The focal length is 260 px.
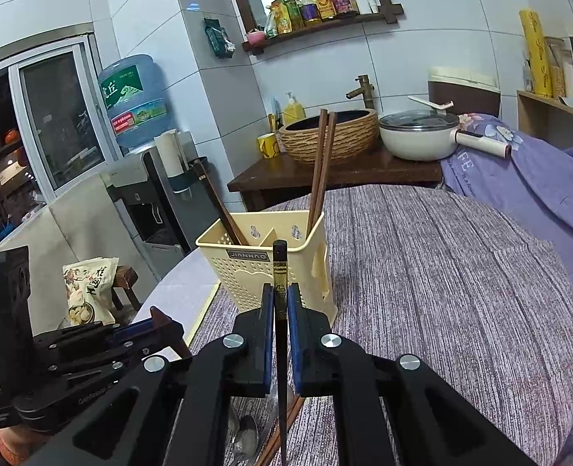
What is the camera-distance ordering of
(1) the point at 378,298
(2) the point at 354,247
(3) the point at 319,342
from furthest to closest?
(2) the point at 354,247, (1) the point at 378,298, (3) the point at 319,342

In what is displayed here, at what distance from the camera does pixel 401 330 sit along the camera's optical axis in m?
0.29

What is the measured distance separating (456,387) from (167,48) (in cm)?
131.2

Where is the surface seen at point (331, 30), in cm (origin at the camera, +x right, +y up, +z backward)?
(21.3, 90.2, -87.4)

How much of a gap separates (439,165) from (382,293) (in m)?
0.54

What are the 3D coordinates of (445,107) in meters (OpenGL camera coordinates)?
(0.502, 0.386, -0.616)

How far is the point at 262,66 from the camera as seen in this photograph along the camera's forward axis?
109.4cm

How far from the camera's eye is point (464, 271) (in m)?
0.32

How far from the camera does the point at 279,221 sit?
31.1 cm

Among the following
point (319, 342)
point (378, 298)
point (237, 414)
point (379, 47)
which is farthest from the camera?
point (379, 47)

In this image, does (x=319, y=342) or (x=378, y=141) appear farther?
(x=378, y=141)

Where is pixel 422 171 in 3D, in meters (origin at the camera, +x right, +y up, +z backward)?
(0.404, 0.178, -0.667)

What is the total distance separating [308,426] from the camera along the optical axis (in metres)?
0.21

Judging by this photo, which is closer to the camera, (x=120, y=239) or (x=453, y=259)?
(x=453, y=259)

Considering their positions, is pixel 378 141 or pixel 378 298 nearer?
pixel 378 298

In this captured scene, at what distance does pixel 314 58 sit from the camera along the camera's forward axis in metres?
0.99

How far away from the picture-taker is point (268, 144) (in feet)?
3.78

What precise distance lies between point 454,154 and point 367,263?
1.752ft

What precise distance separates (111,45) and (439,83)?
5.022 feet

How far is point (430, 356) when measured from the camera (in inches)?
9.49

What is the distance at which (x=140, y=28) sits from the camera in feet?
2.48

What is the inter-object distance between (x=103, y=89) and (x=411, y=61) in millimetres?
1302

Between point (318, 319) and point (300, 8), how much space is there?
123.3cm
